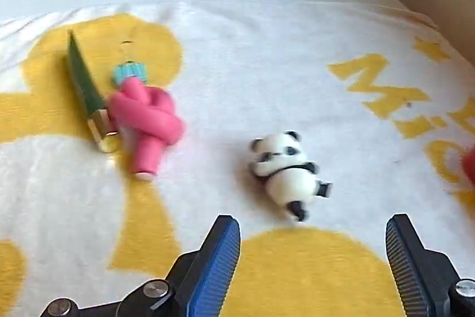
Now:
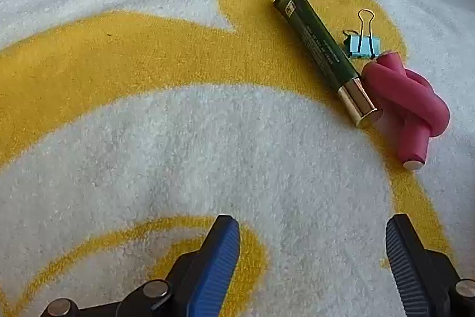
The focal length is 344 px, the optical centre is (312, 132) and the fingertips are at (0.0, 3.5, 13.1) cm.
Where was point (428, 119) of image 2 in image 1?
[155, 133]
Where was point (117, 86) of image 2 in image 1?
out of view
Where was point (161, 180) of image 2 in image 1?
out of view
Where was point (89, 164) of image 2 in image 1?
out of view
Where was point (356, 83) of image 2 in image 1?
[101, 115]
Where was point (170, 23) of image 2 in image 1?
out of view
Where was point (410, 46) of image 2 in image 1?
[188, 59]
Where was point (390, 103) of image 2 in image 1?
[126, 125]
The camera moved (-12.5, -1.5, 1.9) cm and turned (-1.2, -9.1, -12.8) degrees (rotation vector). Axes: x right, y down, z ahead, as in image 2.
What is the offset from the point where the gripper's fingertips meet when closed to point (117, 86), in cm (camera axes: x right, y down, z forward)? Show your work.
Same point in image 1: out of view, so can't triangulate
Estimated depth ≈ 16.1 cm
Right of the camera ≈ -10.4 cm
Down from the camera ≈ -2.4 cm
Offset = (right, down, depth) - fingertips = (-10.4, -2.4, 16.1) - (0.0, 3.5, 13.1) = (-10.4, -5.9, 3.0) cm
Between the fingers? no
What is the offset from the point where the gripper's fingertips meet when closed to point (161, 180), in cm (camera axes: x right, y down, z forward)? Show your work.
Same point in image 1: out of view, so can't triangulate
Estimated depth ≈ 13.8 cm
Right of the camera ≈ -6.5 cm
Down from the camera ≈ 2.1 cm
Offset = (right, down, depth) - fingertips = (-6.5, 2.1, 13.8) - (0.0, 3.5, 13.1) = (-6.5, -1.4, 0.7) cm
Between the fingers? no
